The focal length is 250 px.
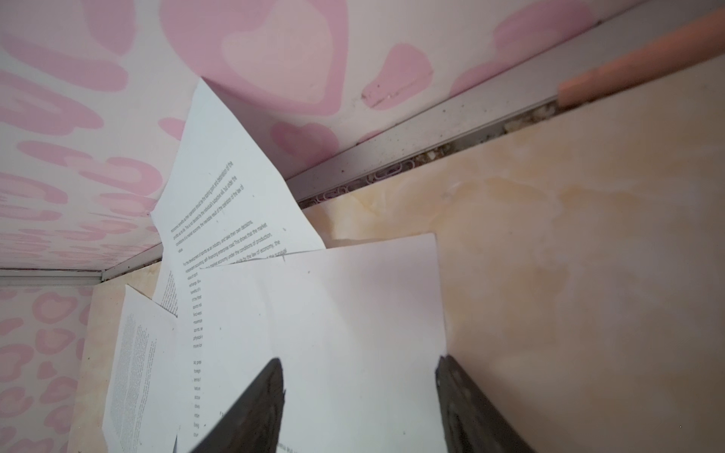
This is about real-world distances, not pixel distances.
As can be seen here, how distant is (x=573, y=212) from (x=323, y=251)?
0.111 meters

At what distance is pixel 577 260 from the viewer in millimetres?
80

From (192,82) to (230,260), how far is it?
11.6 cm

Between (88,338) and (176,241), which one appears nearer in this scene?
(176,241)

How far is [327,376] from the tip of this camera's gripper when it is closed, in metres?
0.049

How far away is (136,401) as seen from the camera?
1.029ft

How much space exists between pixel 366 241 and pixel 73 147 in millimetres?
196

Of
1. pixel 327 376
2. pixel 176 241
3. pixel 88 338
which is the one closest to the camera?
pixel 327 376

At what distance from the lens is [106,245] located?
15.91 inches

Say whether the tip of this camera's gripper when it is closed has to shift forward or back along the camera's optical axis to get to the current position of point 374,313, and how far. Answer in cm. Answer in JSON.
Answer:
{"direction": "forward", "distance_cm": 2.8}

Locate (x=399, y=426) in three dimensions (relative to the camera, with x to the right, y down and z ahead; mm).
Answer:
(17, 79, 107)

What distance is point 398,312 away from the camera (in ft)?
0.375

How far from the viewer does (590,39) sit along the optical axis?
97 mm

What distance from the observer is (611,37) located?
0.305 feet

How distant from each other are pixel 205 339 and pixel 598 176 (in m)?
0.269

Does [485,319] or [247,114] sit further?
[247,114]

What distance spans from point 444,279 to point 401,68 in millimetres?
89

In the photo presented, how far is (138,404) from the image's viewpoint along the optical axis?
309 millimetres

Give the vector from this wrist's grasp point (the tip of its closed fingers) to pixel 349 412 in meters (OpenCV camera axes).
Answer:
(-0.004, 0.034, 0.029)

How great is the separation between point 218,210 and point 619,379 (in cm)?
21.0

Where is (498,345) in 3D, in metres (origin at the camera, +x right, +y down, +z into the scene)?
(0.049, 0.039, 0.090)

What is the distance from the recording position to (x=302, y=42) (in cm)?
10.1

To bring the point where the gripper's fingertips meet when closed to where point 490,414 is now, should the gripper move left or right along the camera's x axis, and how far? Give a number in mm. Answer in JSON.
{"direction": "right", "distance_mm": 35}

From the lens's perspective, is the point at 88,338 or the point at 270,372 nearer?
the point at 270,372

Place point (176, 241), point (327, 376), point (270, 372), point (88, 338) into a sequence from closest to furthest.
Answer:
1. point (270, 372)
2. point (327, 376)
3. point (176, 241)
4. point (88, 338)

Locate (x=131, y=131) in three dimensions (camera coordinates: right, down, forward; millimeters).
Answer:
(-134, -53, 148)

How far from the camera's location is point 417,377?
0.105 metres
